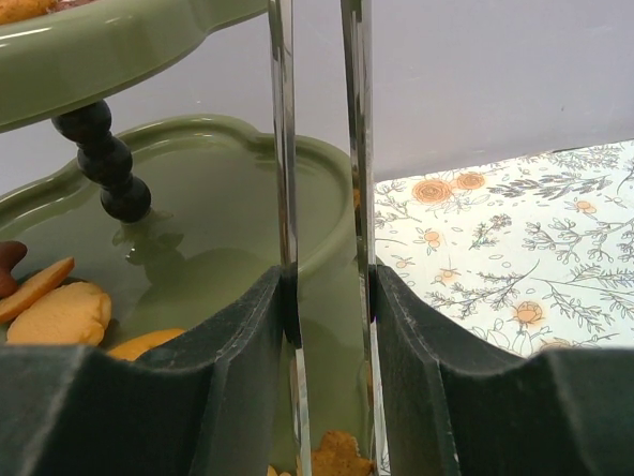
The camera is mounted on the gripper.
As seen in the photo, from the gripper the tray @ <59, 62> is off to the left.
Side of the biscuit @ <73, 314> the gripper is on (as seen in the image): right
Sliding the tray @ <59, 62> over to the biscuit would move it in the image in this vertical direction: down.
the biscuit is the destination; in depth from the camera, the tray @ <59, 62> goes farther
